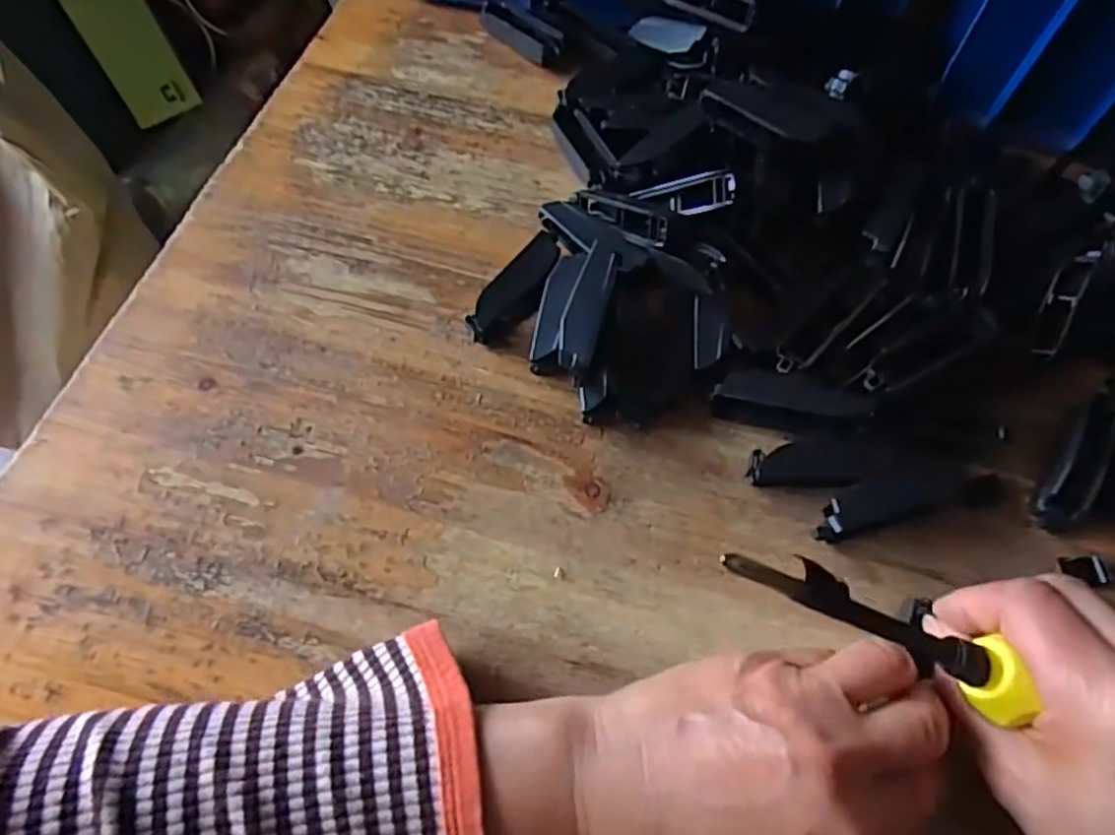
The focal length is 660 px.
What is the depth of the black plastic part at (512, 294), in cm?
34.1
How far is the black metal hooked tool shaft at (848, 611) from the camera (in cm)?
19.6
